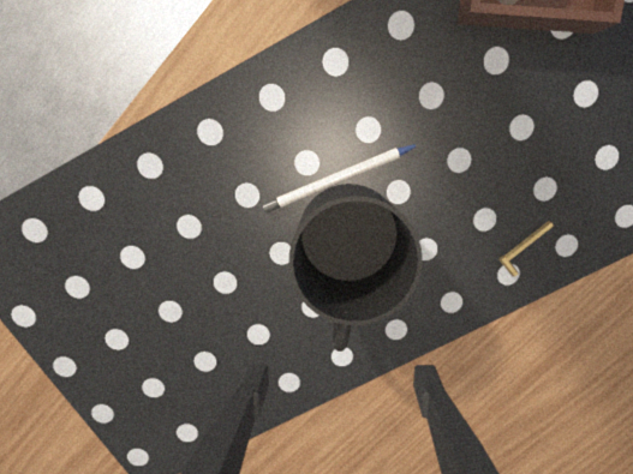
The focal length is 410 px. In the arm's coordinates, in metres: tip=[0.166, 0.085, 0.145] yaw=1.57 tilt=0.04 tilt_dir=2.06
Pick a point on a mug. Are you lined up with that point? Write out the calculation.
Mug: pixel (353, 258)
Where the gripper would land: (334, 262)
Offset right in the picture ≈ 0.016 m
Offset up in the picture ≈ 0.004 m
Picture right, in the arm's axes = (cos(yaw), sin(yaw)) = (cos(1.57), sin(1.57)) = (0.001, 1.000)
Picture up, in the arm's axes = (-sin(yaw), cos(yaw)) = (-1.000, 0.001)
Move = offset right × picture right + offset up × picture up = 0.016 × (0.001, 1.000) + 0.004 × (-1.000, 0.001) = (-0.004, 0.016) m
New position = tip + move = (0.166, 0.085) + (-0.004, 0.016) = (0.162, 0.101) m
Length of the move = √((-0.004)² + 0.016²) = 0.016 m
Lined up (within 0.02 m)? 0.016 < 0.02, so yes
